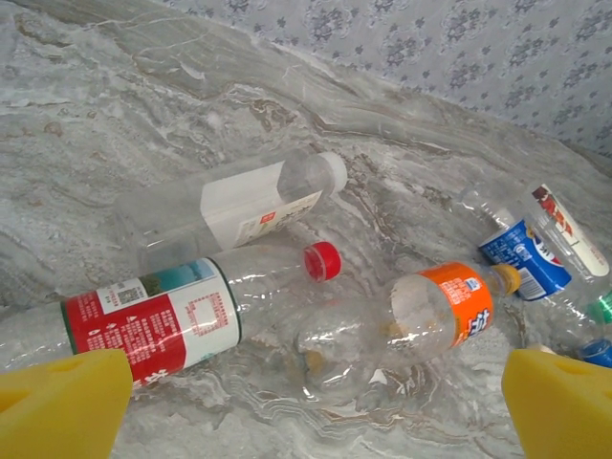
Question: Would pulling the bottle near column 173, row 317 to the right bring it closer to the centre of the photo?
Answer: yes

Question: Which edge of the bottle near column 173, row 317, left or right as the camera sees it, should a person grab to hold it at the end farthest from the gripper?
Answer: left

